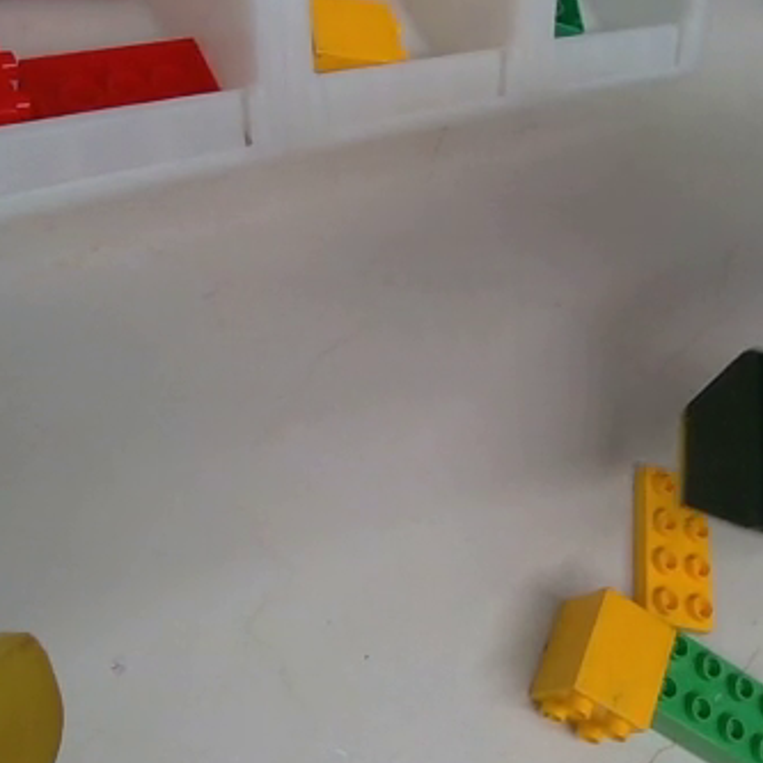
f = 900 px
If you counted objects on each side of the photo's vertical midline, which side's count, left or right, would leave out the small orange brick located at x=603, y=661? Left
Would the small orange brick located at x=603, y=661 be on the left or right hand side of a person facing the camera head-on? Left
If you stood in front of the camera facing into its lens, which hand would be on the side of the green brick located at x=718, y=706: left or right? Left
